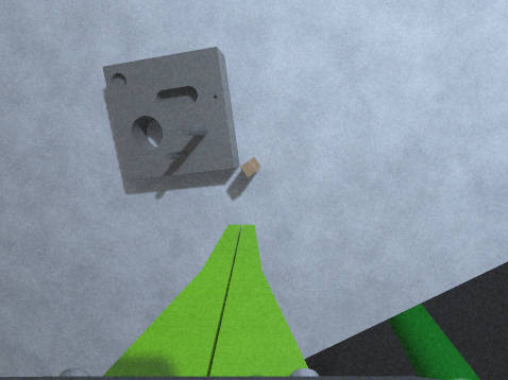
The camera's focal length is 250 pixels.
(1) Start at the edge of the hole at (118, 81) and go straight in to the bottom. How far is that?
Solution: 0.8 cm
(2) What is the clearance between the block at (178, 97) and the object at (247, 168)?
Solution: 1.2 cm
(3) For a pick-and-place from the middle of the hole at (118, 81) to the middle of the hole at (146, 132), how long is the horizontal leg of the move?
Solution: 8.1 cm
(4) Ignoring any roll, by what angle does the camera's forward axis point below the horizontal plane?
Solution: 75 degrees
